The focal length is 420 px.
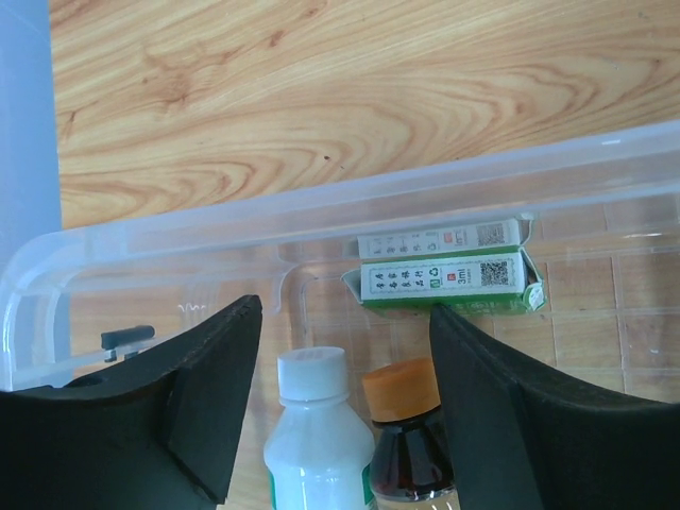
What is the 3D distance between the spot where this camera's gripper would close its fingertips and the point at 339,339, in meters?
0.052

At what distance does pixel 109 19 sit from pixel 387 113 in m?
0.200

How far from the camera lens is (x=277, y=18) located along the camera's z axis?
209 mm

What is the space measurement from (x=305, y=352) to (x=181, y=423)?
103mm

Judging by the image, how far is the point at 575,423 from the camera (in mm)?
55

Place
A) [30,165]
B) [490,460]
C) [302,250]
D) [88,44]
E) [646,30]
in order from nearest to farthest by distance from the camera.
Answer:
[490,460], [646,30], [302,250], [88,44], [30,165]

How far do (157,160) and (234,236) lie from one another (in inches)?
7.70

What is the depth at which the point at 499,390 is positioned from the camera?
8.1cm

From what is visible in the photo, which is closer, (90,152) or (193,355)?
(193,355)

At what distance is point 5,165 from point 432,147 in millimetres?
287

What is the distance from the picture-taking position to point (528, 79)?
0.164m

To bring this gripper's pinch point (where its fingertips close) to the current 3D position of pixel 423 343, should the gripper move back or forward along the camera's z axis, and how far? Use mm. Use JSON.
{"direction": "forward", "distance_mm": 32}

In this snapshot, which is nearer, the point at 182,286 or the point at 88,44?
the point at 182,286

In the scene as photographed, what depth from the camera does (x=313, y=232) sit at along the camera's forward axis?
0.233 feet

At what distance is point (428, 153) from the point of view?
0.180m

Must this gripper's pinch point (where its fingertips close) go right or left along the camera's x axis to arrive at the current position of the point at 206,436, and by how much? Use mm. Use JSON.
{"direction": "left", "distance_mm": 31}

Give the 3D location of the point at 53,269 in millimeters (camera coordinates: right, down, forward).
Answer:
(-72, 3, 101)

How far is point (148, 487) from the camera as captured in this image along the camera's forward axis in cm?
7.1

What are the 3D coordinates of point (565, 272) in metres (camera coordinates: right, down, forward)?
(0.085, 0.005, 0.159)

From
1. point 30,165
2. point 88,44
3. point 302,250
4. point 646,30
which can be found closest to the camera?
point 646,30

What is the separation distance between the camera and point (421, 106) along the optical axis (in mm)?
181

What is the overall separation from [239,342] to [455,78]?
0.138 meters

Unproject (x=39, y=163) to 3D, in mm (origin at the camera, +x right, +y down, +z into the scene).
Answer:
(-221, -69, 296)

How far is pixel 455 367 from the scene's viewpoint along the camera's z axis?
0.114 metres

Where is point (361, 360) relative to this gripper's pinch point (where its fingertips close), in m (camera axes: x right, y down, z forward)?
(0.008, 0.029, 0.044)

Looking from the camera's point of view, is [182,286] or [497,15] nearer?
[497,15]

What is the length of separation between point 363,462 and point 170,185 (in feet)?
0.594
